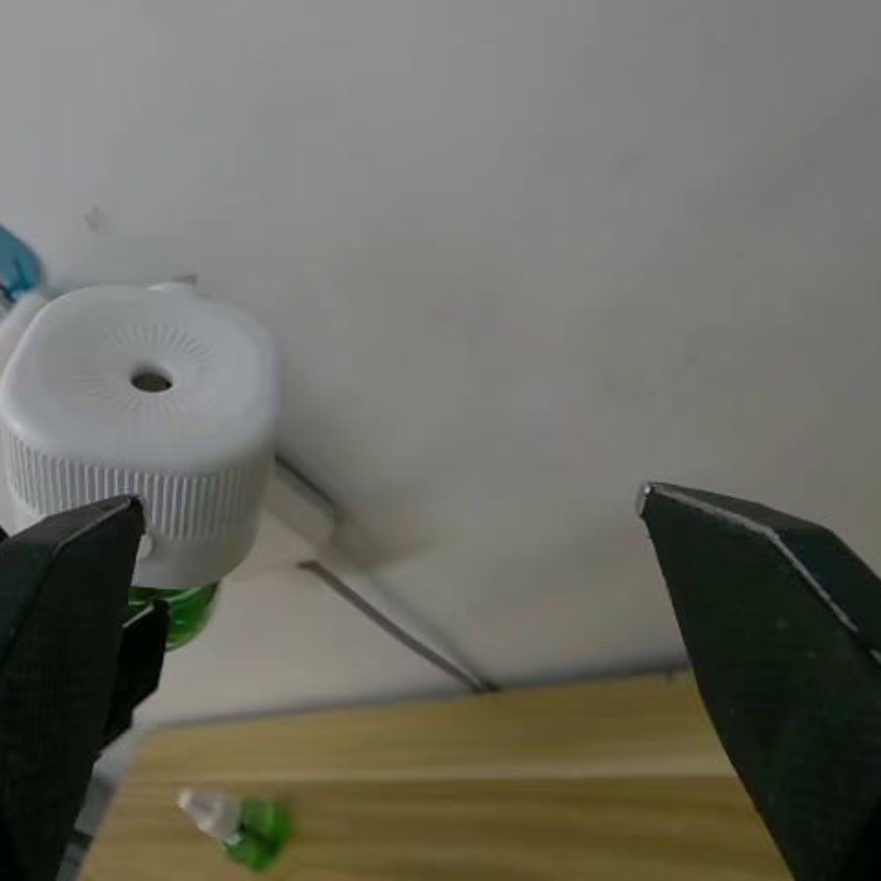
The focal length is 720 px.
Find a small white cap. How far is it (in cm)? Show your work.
Location: (213, 812)
Edges: (178, 805), (239, 820)
Span in the image = sqrt((239 - 178)^2 + (820 - 805)^2) = 63 px
Actual span ≈ 4.4 cm
Distance from the camera = focal length * actual span / span in the image = 720 * 4.4 / 63 = 50.3 cm
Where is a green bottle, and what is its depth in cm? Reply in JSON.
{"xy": [250, 826], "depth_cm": 50.0}
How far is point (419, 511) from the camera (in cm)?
35.7
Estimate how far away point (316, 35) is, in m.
0.215
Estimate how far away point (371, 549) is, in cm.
39.0
